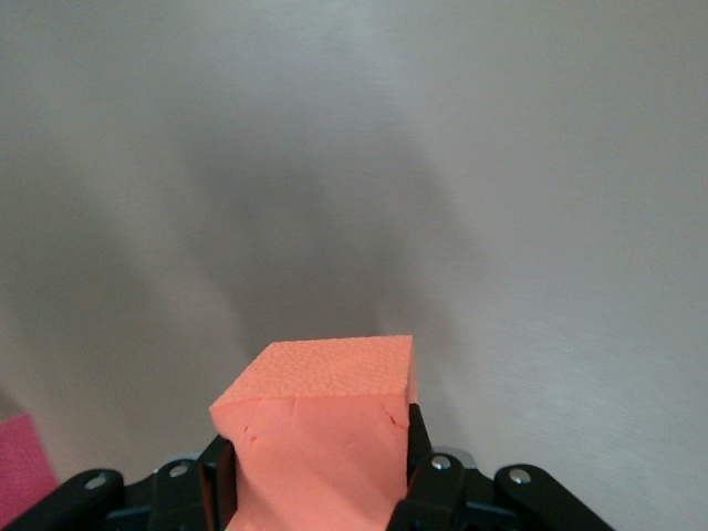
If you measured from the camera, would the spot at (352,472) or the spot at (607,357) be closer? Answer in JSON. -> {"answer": "spot at (352,472)"}
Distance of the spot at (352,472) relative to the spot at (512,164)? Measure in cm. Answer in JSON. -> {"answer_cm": 16.9}
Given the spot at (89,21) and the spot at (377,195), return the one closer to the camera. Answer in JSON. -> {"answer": "spot at (377,195)"}
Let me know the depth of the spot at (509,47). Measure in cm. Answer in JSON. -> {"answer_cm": 21.9}
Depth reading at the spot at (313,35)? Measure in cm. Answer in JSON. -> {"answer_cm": 23.9}
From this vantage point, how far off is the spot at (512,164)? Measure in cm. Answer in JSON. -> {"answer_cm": 21.9}
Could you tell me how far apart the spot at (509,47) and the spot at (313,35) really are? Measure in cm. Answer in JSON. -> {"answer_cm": 10.6}
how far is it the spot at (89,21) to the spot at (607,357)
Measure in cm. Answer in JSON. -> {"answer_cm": 36.0}
